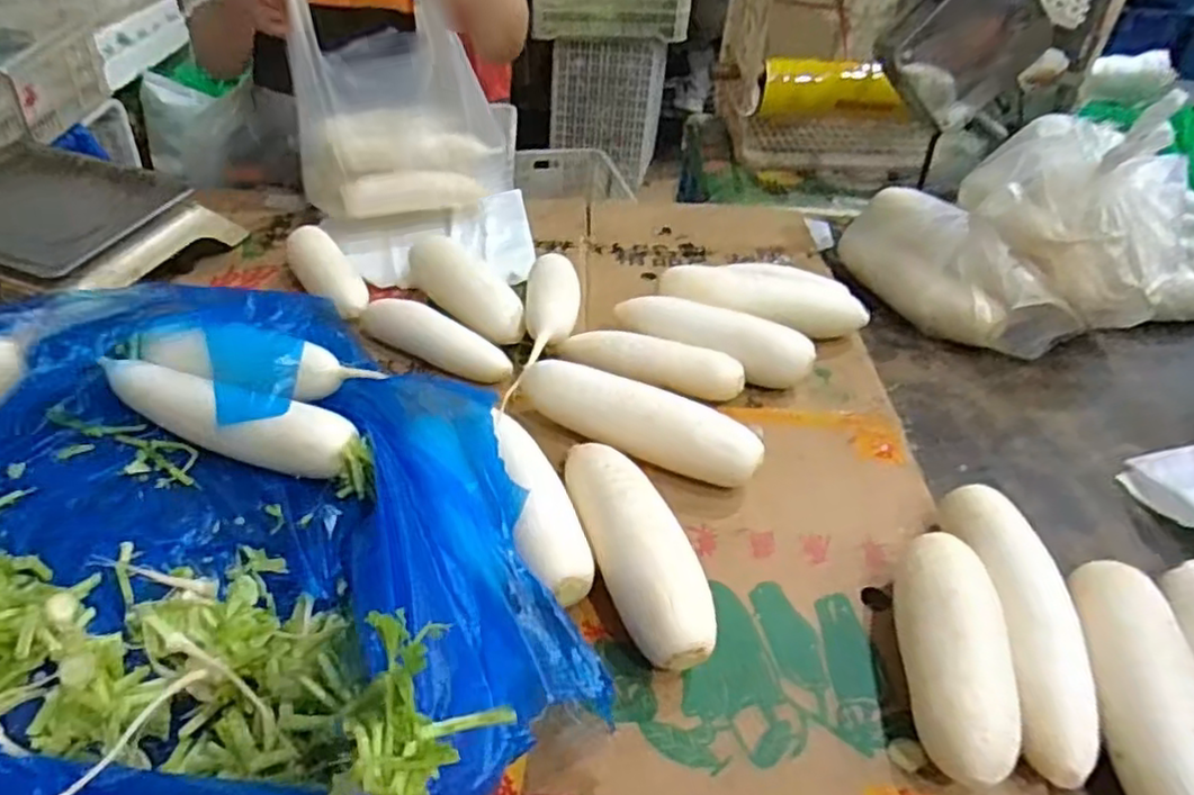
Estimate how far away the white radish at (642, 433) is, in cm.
72.8
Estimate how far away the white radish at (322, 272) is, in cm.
96.1
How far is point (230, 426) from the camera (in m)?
0.698
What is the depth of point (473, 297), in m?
0.892
